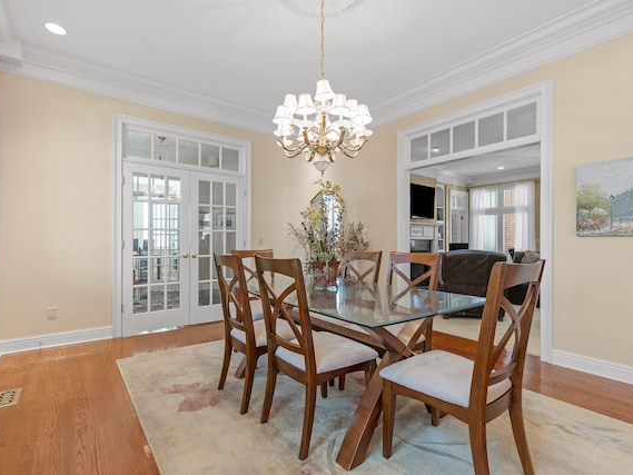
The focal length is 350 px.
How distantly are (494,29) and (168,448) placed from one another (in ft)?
12.7

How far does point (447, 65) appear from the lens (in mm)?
3609

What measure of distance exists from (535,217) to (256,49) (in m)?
7.66

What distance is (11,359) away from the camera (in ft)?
10.0

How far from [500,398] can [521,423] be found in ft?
0.68

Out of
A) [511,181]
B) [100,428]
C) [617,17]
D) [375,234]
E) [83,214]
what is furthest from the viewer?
[511,181]

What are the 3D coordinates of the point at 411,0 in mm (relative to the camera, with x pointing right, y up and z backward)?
(708, 1781, -2624)

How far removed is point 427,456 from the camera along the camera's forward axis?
172cm

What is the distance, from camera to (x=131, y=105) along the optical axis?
12.8 feet

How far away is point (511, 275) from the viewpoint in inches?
52.3

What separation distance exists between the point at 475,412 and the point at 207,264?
3785mm

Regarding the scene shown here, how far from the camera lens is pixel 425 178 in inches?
325

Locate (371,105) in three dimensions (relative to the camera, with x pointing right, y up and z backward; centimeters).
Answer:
(72, 176, -462)

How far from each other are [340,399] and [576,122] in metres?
2.96

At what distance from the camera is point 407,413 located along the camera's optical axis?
7.03 feet

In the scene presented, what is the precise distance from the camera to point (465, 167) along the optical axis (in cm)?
811

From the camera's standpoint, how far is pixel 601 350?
2.83 meters

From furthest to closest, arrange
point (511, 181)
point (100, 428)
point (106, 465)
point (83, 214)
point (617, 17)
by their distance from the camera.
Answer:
point (511, 181) > point (83, 214) > point (617, 17) > point (100, 428) > point (106, 465)

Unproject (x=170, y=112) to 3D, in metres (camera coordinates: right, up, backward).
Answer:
(-1.79, 1.53, -4.20)

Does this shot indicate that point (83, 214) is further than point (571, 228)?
Yes

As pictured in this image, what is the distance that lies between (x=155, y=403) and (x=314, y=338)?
116 centimetres

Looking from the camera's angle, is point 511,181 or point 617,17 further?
point 511,181

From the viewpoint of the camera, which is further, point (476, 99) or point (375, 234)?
point (375, 234)
